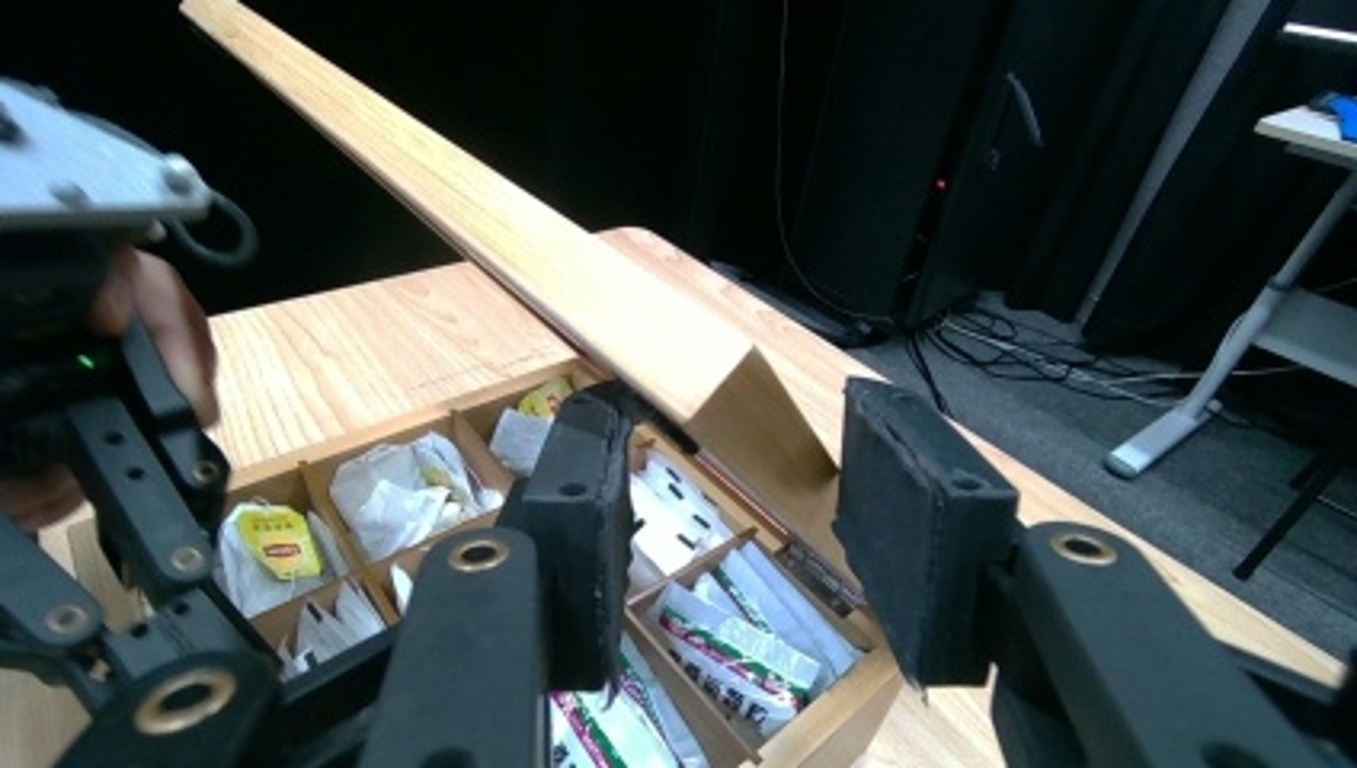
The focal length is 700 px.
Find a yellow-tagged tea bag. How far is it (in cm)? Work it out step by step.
Location: (276, 532)
Edge pixels: (249, 553), (307, 534)
Size in the image = √((307 − 249)² + (553 − 534)²) = 61 px
Real size ≈ 2.2 cm
Distance from the camera = focal length × real size / size in the image = 700 × 2.2 / 61 = 25.2 cm
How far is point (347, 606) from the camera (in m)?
0.25
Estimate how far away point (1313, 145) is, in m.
1.23
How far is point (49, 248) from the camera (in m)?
0.14
